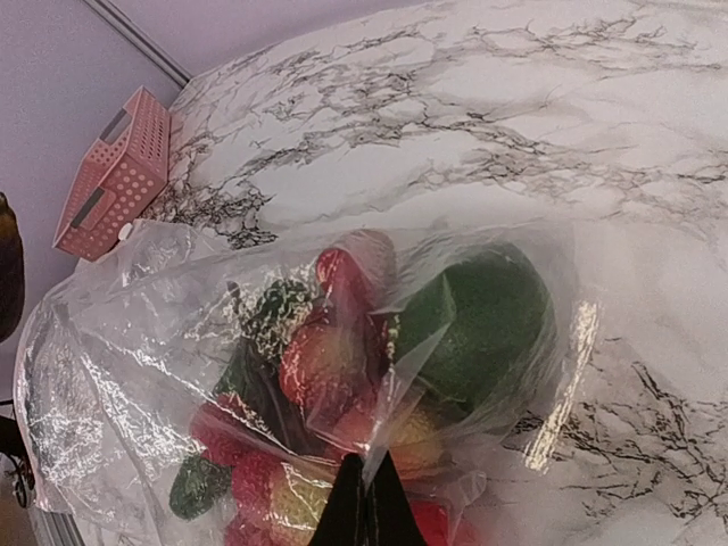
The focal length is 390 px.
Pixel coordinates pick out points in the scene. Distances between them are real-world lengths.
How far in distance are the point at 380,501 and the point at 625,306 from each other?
0.152m

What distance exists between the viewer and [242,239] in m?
0.333

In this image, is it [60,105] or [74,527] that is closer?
[74,527]

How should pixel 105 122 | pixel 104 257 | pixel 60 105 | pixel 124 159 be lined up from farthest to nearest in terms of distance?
pixel 105 122 → pixel 60 105 → pixel 104 257 → pixel 124 159

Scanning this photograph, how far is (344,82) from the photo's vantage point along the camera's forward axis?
36.5 centimetres

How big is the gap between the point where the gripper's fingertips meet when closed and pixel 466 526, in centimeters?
9.9

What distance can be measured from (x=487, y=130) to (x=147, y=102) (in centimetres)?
59.1

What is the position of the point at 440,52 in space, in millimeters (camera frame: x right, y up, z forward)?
(77, 194, 308)

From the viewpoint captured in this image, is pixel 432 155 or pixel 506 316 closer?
pixel 506 316

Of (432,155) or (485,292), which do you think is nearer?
(485,292)

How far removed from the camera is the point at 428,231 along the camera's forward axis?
0.234 metres

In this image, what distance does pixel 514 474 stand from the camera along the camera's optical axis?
0.150 m

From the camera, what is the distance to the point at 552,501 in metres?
0.136

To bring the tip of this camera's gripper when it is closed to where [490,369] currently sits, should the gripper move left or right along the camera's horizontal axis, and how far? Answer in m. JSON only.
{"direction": "right", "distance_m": 0.050}

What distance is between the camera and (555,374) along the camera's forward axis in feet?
0.527

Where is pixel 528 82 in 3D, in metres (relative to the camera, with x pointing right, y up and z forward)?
(0.125, 0.135, 0.242)

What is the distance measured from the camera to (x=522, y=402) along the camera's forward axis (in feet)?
0.520

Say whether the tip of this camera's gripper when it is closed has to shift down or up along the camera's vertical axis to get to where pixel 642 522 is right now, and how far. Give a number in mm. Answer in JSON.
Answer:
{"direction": "down", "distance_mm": 54}

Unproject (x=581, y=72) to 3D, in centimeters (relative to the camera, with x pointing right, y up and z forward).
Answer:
(16.0, 14.0, 22.1)

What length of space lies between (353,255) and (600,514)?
0.528 feet

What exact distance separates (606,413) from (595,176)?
0.127 meters

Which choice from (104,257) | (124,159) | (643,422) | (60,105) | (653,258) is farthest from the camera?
(60,105)

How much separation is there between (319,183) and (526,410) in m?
0.227

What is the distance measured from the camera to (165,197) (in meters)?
0.479

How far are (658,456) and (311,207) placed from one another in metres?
0.276

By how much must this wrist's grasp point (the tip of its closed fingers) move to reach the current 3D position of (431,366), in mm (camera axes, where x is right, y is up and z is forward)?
(26, 18, 41)

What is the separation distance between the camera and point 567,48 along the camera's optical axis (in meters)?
0.236
